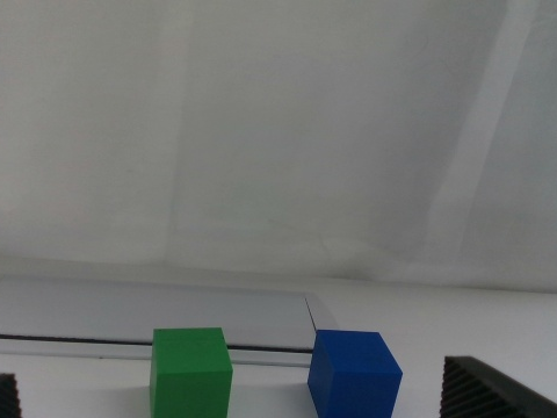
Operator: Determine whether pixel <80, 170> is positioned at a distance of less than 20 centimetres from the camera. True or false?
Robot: false
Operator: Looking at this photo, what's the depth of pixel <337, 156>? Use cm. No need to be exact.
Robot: 54 centimetres
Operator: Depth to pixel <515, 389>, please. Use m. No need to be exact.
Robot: 0.10 metres
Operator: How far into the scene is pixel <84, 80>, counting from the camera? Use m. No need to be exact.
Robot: 0.47 metres
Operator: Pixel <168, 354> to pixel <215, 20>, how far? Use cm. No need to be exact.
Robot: 30 centimetres
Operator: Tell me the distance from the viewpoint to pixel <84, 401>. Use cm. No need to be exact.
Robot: 36 centimetres
